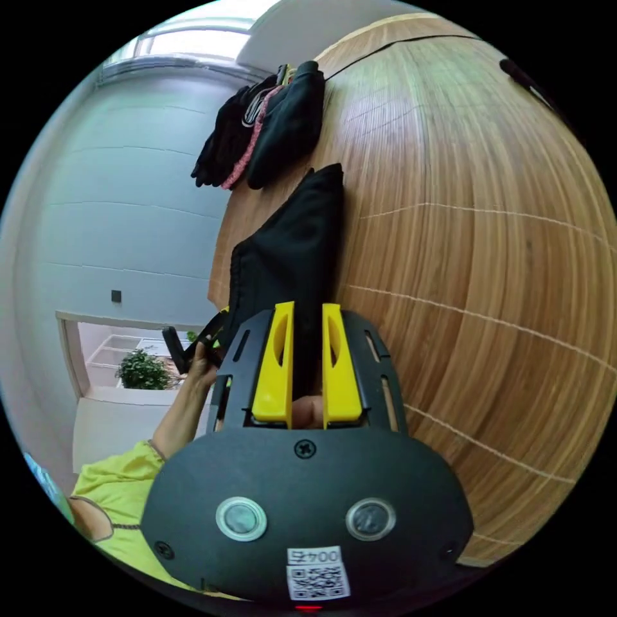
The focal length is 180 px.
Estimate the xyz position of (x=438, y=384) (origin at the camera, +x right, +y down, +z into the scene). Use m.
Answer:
(0.081, 0.045, 0.092)

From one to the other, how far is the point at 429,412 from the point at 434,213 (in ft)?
0.451

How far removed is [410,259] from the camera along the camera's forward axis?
115 mm

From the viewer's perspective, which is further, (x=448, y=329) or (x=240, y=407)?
(x=448, y=329)

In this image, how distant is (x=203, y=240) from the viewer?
1341 millimetres

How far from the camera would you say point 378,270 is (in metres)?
0.137

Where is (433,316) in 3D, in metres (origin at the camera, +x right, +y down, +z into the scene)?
(0.079, 0.002, 0.100)

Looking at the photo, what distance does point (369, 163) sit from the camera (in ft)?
0.474

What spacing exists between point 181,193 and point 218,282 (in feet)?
3.868

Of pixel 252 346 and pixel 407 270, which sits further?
pixel 407 270

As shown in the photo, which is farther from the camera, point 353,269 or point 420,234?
point 353,269

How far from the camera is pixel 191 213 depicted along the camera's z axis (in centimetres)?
121.0

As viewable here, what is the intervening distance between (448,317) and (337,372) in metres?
0.079

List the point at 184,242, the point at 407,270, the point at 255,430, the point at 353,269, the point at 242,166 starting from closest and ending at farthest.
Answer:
the point at 255,430, the point at 407,270, the point at 353,269, the point at 242,166, the point at 184,242

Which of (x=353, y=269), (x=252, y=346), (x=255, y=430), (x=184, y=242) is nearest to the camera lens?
(x=255, y=430)

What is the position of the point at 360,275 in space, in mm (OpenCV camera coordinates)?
(44, -33, 151)

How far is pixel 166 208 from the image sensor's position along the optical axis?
106.9 centimetres

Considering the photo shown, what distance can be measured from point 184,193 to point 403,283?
1.828 meters

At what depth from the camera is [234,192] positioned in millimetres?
803

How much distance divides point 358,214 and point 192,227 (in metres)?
1.657

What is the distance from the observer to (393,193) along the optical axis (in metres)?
0.125

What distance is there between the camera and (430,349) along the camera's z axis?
100 millimetres

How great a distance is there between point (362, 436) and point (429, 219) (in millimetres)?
137
